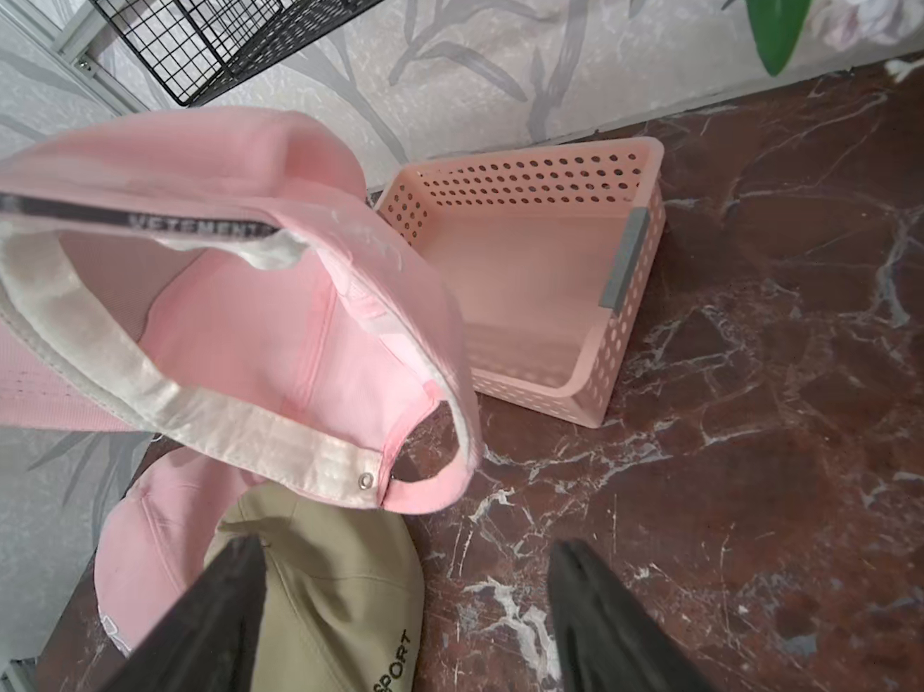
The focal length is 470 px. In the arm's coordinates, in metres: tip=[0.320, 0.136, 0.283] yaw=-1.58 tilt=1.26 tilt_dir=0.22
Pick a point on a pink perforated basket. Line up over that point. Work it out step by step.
Pink perforated basket: at (537, 225)
Where the gripper would land: (686, 678)
Error right in the image ≈ -0.017 m
Error up in the image ≈ 0.351 m
Image right, in the arm's axes = (cos(yaw), sin(yaw)) = (cos(-1.58), sin(-1.58)) = (-0.009, -1.000)
Image up, in the arm's axes = (-sin(yaw), cos(yaw)) = (1.000, -0.009)
Move = error right * image right + error up * image up = -0.017 * (-0.009, -1.000) + 0.351 * (1.000, -0.009) = (0.351, 0.014) m
Goal = tip + move = (0.320, 0.136) + (0.351, 0.014) = (0.671, 0.150) m
Length of the move = sqrt(0.351^2 + 0.014^2) = 0.351 m
Already lined up (within 0.02 m)? 0.351 >= 0.02, so no
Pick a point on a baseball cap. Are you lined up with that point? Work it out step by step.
Baseball cap: at (340, 629)
Where the gripper would land: (686, 678)
Error right in the image ≈ -0.195 m
Error up in the image ≈ 0.026 m
Image right, in the arm's axes = (cos(yaw), sin(yaw)) = (cos(-1.58), sin(-1.58)) = (-0.009, -1.000)
Image up, in the arm's axes = (-sin(yaw), cos(yaw)) = (1.000, -0.009)
Move = error right * image right + error up * image up = -0.195 * (-0.009, -1.000) + 0.026 * (1.000, -0.009) = (0.028, 0.195) m
Goal = tip + move = (0.320, 0.136) + (0.028, 0.195) = (0.348, 0.331) m
Length of the move = sqrt(0.028^2 + 0.195^2) = 0.197 m
Lined up (within 0.02 m)? 0.197 >= 0.02, so no
